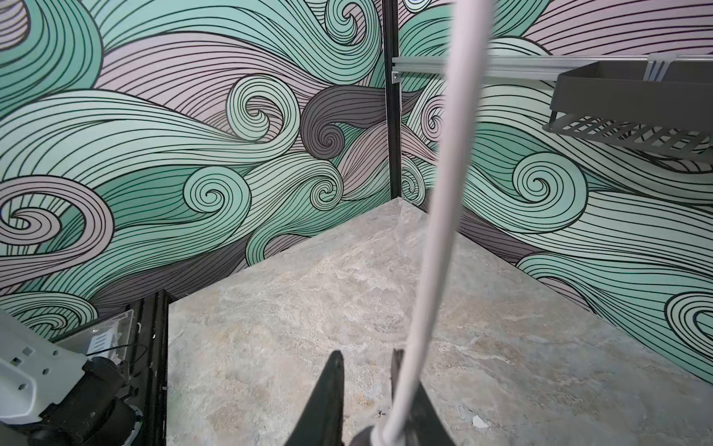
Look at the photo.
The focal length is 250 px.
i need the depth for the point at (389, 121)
Close to 80.1 centimeters.

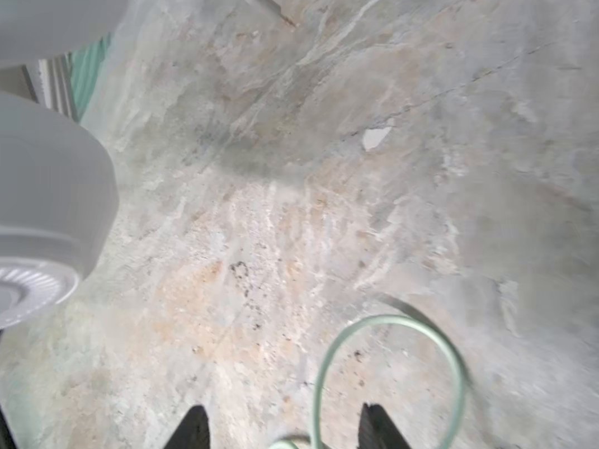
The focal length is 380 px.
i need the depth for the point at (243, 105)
Close to 34.8 centimeters.

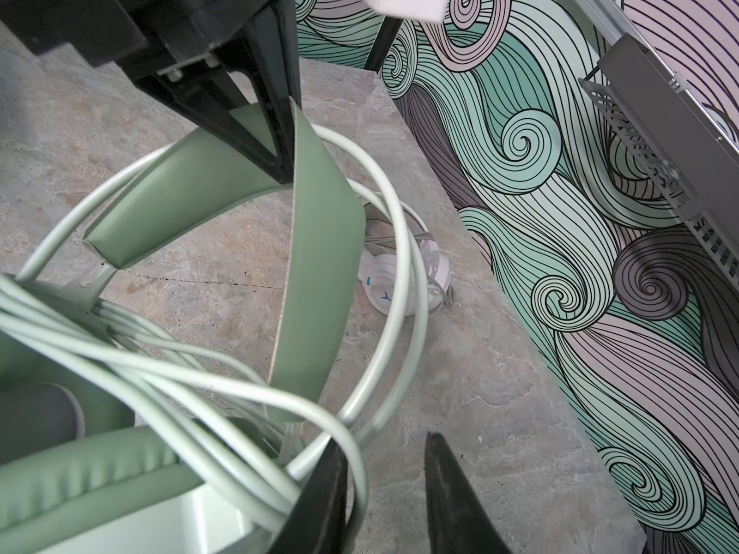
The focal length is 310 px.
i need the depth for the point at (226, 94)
Close to 16.0 centimeters.

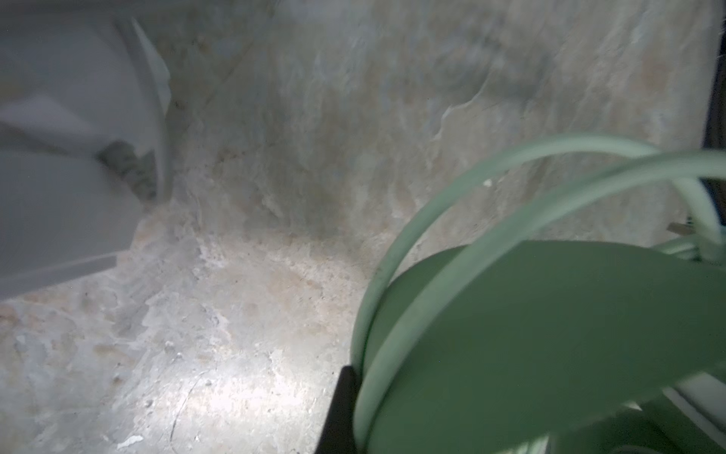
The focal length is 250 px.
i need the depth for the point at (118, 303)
Close to 12.9 centimeters.

